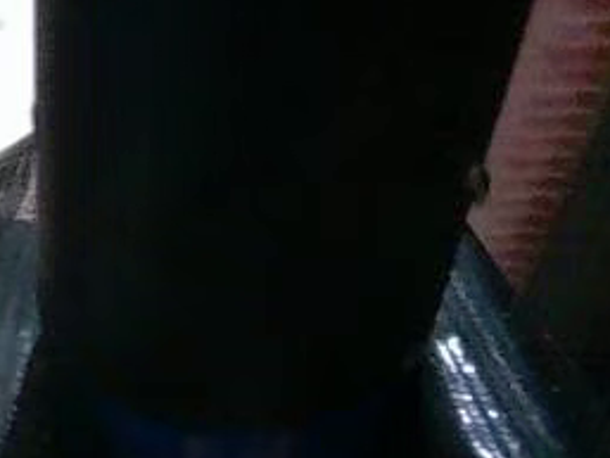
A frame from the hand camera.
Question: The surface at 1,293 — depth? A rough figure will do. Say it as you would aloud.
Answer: Sixty-two millimetres

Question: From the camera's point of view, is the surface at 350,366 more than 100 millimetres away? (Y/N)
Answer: N

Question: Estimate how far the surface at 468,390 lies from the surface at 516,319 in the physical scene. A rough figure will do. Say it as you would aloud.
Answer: Seven millimetres

